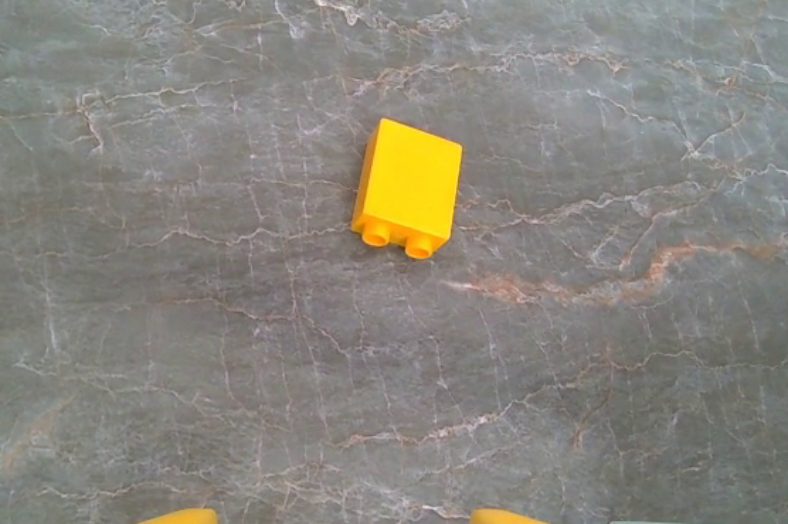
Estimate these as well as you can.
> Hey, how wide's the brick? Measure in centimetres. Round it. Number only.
3
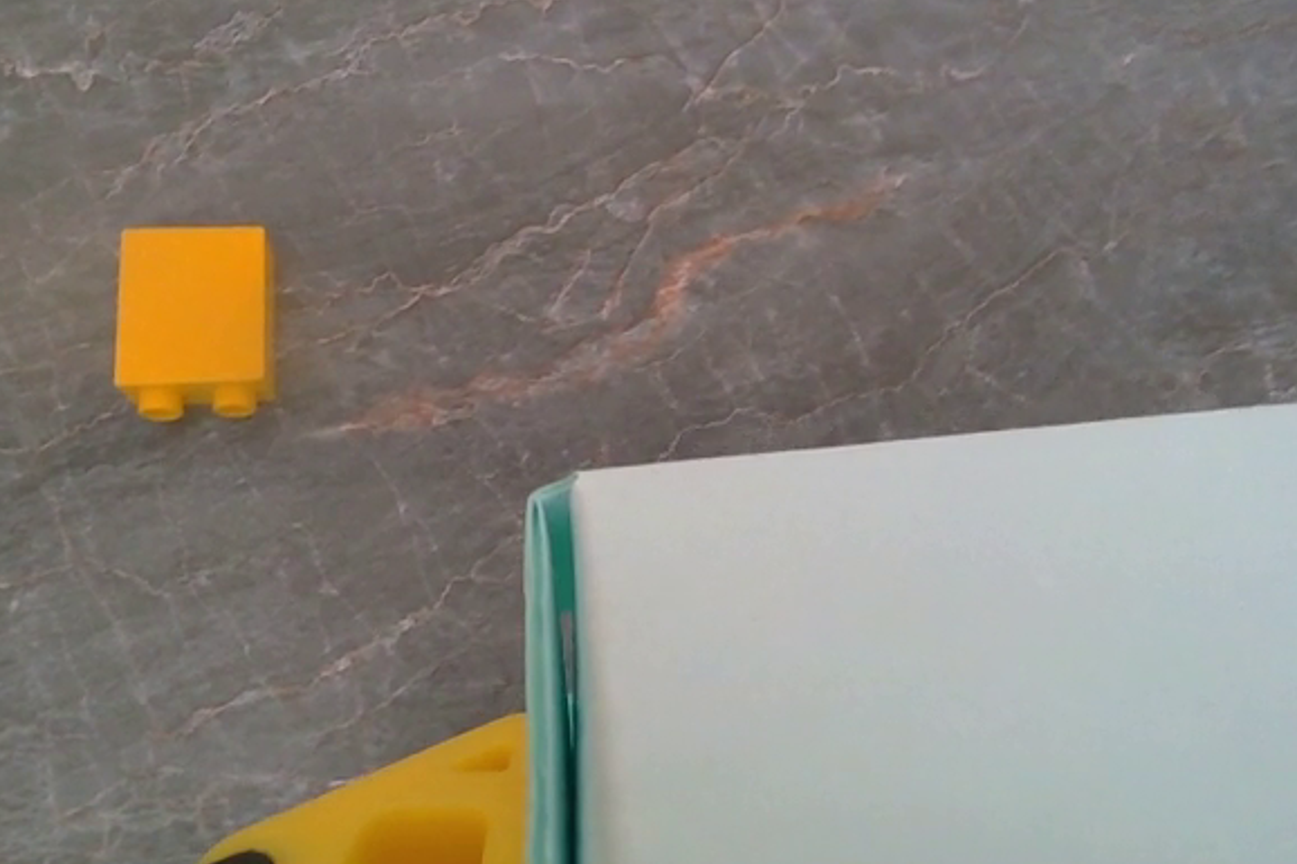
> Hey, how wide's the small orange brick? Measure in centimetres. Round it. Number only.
3
